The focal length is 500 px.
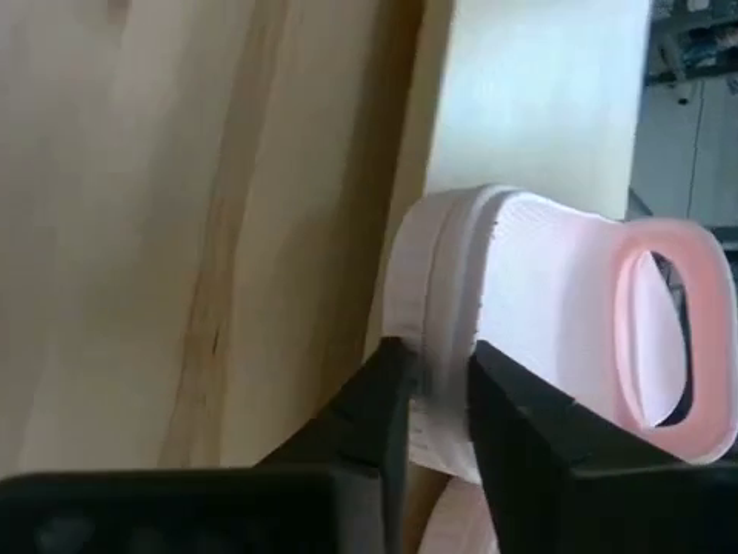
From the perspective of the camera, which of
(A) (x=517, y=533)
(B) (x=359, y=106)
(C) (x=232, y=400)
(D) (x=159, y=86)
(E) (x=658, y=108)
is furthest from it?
(E) (x=658, y=108)

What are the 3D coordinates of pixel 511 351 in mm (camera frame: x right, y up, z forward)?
(40, -21, 140)

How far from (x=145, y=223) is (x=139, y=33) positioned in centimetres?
4.9

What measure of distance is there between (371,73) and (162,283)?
0.361 ft

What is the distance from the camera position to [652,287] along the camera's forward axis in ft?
0.60

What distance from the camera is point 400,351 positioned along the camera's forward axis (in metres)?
0.10

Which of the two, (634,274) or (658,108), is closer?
(634,274)

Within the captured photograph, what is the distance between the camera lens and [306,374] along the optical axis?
17.9cm

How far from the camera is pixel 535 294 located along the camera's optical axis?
0.15 meters

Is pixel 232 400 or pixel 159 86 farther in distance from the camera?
pixel 232 400

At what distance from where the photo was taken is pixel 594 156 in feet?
0.81

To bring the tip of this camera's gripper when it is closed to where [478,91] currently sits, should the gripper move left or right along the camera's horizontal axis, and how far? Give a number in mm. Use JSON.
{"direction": "right", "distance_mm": 20}

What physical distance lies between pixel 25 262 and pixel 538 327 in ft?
0.44

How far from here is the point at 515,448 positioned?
0.250 feet

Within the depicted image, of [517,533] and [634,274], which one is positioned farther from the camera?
[634,274]

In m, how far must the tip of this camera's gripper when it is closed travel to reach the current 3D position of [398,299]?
0.02

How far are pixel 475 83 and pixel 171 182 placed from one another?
100mm

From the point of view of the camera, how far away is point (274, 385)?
0.557 ft

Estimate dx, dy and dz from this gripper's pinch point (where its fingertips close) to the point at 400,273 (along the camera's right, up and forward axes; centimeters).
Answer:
(-1.0, 1.8, 0.5)

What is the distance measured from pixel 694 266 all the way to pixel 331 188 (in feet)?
0.43

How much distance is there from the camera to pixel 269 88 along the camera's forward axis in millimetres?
160

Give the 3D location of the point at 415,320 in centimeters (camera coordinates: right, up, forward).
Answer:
(1.0, -0.9, 10.7)

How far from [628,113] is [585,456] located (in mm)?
276

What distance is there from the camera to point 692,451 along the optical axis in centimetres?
16.4

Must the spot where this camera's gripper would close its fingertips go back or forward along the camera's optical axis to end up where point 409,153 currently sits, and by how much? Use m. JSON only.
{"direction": "forward", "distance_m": 0.045}

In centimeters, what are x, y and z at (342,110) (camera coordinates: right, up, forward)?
(-1.0, 6.0, 18.2)

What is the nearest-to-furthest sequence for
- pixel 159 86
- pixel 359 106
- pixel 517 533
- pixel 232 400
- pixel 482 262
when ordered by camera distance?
pixel 517 533 < pixel 482 262 < pixel 159 86 < pixel 232 400 < pixel 359 106
